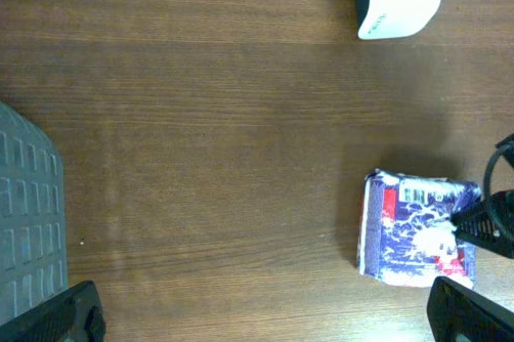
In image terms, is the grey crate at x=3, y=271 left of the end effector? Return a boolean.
True
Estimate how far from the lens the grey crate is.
~228 millimetres
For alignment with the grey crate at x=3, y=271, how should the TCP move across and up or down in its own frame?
Left: 183 millimetres and down: 86 millimetres
